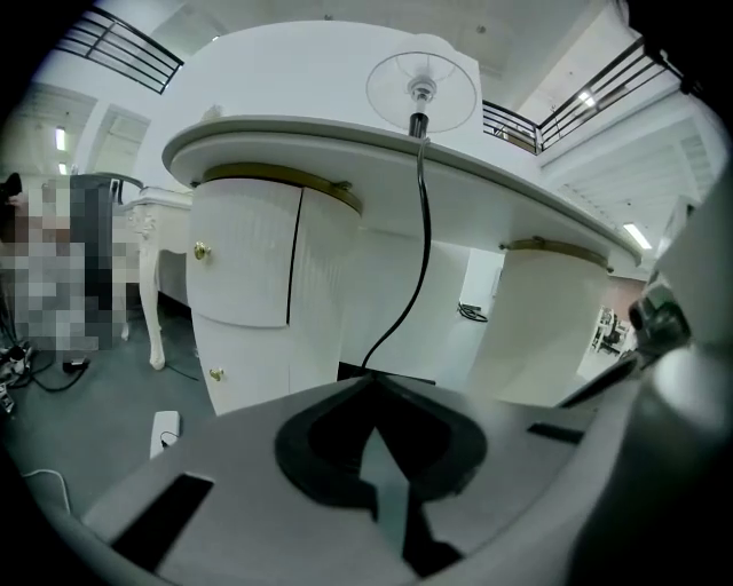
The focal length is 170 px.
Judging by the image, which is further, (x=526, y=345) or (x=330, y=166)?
(x=526, y=345)

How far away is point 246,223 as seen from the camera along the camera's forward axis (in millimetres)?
212

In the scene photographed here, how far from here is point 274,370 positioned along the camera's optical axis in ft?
0.92

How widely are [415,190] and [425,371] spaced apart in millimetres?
798

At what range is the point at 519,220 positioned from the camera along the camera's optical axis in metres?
0.23

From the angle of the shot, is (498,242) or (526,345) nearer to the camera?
(526,345)

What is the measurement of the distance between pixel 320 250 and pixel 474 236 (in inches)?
15.91

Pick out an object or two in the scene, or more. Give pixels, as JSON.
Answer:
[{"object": "lamp", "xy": [420, 92]}]

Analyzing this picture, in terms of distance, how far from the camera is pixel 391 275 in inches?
28.22

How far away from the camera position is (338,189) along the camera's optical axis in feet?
0.91

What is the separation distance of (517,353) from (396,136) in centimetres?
45.9

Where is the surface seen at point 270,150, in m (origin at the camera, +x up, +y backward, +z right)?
(0.185, -0.170, -0.129)

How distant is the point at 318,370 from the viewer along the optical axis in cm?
36.7

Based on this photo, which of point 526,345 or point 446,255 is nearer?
point 526,345

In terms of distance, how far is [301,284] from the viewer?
277mm

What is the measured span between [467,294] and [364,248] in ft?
10.86

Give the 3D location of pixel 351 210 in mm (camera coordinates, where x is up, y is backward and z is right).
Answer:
(167, -329, -38)

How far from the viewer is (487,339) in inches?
16.47
